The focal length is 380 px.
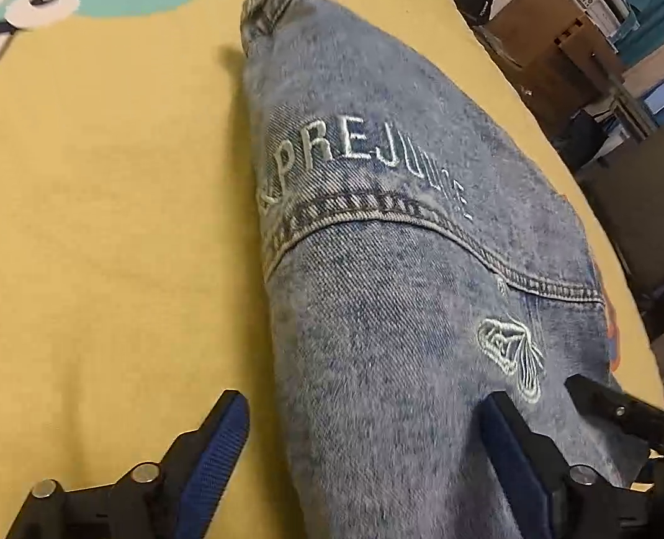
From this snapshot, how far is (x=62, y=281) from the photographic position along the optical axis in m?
0.122

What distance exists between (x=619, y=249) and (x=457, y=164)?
107.8 cm

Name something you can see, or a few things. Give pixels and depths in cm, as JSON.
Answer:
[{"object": "denim jacket", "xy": [421, 262], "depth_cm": 12.2}]

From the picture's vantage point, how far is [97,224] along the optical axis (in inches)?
5.54

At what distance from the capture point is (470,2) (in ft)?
3.648

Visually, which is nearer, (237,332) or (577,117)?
(237,332)

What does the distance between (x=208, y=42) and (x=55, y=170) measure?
0.161 m

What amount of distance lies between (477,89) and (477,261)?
490mm

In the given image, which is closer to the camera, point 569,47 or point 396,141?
point 396,141

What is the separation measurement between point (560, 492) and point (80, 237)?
0.180 metres

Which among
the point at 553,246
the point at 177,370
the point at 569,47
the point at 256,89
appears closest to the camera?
the point at 177,370

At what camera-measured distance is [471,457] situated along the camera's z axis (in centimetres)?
9.7

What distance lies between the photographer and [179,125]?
0.618ft

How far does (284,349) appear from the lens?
4.65 inches

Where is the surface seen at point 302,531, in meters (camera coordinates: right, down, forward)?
(-0.013, 0.100, 0.121)

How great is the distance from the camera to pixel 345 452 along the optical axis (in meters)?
0.094

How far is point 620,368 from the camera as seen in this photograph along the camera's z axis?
338mm

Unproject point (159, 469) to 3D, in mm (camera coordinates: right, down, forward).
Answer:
(-39, 43, 70)
